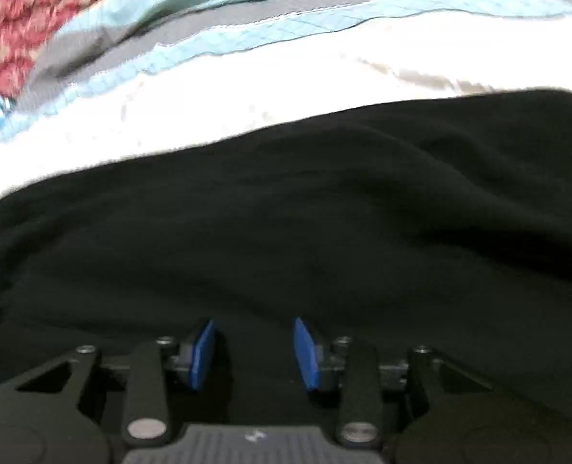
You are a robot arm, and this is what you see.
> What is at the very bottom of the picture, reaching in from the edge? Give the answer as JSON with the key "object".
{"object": "robot gripper"}
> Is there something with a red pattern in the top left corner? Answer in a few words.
Yes, there is.
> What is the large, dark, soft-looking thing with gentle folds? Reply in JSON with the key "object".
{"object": "black fabric"}
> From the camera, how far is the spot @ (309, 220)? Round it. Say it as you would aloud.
fifteen centimetres
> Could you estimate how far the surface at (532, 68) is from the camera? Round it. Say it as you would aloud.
nineteen centimetres
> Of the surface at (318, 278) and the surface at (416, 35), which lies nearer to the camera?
the surface at (318, 278)
